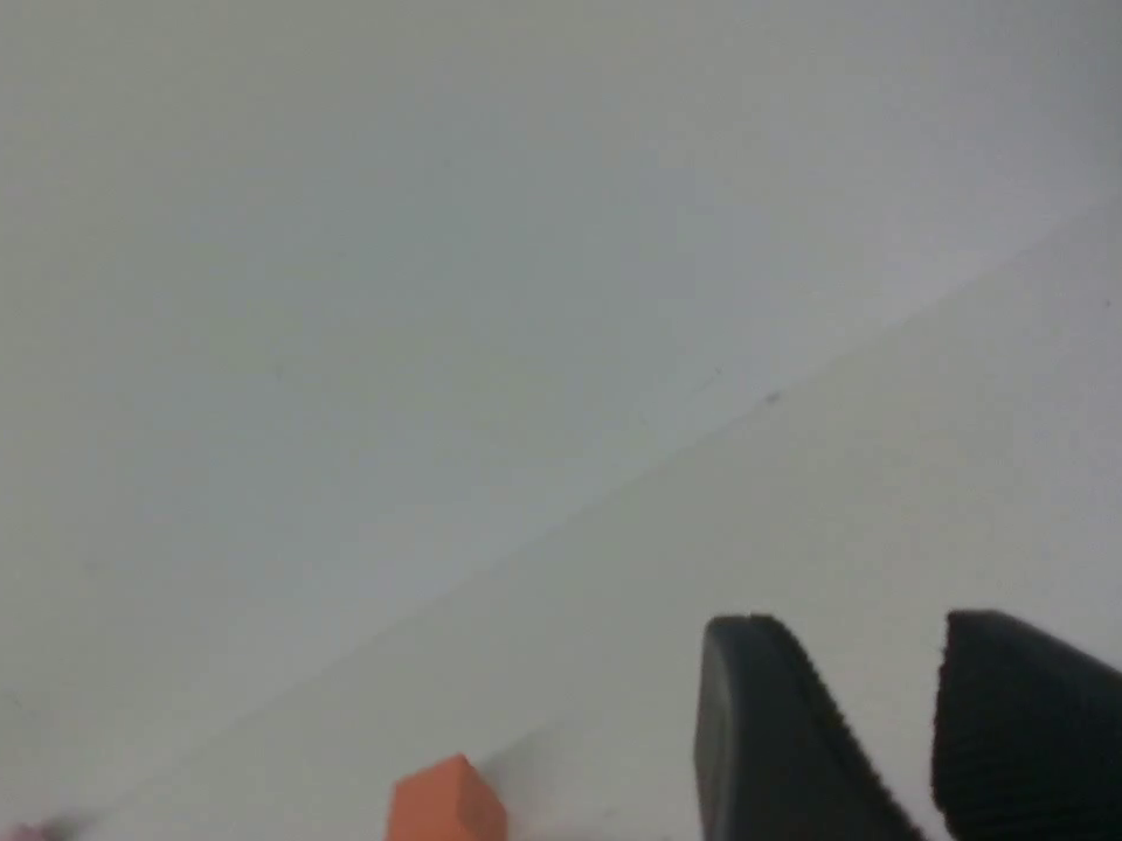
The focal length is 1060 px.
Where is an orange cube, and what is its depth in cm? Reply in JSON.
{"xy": [443, 805], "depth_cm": 42.0}
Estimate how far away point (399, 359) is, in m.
0.558
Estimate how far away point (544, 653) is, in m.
0.526
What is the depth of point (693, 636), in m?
0.468
